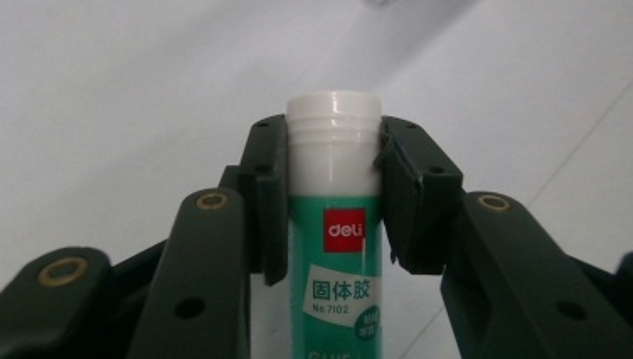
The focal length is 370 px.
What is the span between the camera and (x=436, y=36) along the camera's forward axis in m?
0.164

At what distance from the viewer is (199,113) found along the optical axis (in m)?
0.137

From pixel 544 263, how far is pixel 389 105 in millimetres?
102

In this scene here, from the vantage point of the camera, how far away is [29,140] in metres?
0.124

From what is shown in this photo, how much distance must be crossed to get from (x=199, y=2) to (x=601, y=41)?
191mm

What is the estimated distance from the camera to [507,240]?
6.7 cm

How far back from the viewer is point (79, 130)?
128mm

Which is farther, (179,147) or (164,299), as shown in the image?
(179,147)

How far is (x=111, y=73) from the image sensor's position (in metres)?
0.134

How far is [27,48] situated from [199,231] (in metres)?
0.118

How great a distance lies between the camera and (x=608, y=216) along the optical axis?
0.164m

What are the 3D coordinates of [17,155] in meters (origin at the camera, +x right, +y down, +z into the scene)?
(-0.103, -0.008, 0.122)

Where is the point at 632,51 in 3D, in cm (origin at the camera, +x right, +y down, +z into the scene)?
(15.7, -6.4, 18.5)

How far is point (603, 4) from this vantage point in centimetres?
18.7

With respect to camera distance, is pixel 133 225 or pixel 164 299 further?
pixel 133 225

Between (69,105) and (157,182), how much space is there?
0.138 feet

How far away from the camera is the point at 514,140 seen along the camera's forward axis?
0.531 feet

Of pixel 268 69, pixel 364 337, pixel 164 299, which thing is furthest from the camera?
pixel 268 69

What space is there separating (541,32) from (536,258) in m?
0.157

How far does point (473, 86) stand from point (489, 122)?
0.017 metres

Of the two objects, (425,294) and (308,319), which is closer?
(308,319)

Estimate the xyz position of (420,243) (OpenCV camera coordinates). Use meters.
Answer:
(0.023, 0.014, 0.083)

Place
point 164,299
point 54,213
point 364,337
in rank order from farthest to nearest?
point 54,213 → point 364,337 → point 164,299
